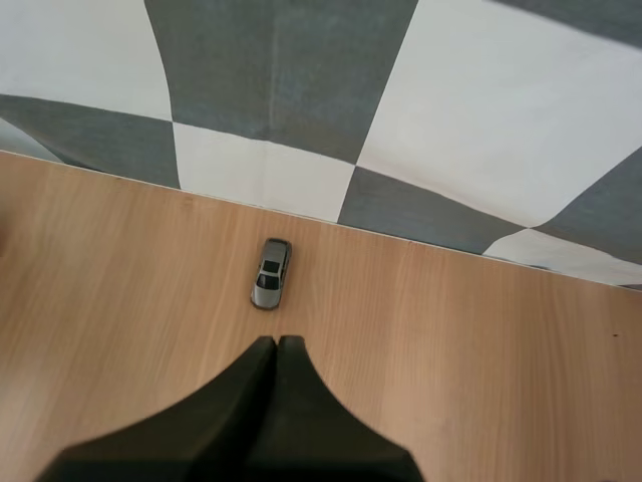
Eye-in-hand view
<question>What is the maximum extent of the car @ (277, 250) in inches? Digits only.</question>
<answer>2.5</answer>
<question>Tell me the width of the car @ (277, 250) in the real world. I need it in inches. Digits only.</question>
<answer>0.9</answer>
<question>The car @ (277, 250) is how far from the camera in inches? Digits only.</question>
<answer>13.9</answer>
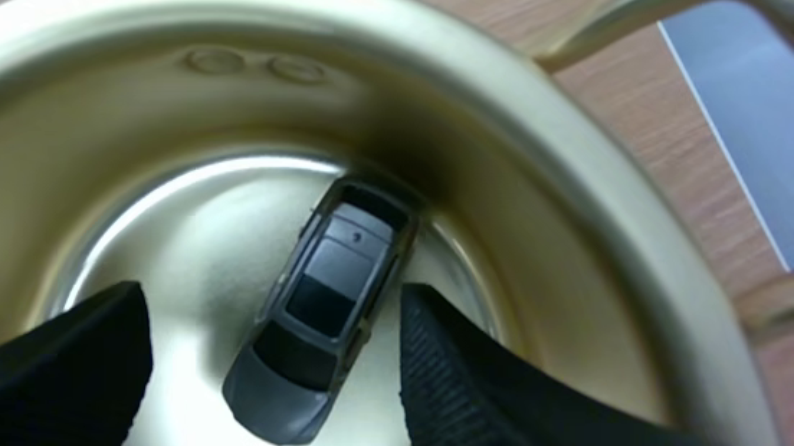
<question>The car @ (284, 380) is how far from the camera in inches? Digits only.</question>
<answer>4.6</answer>
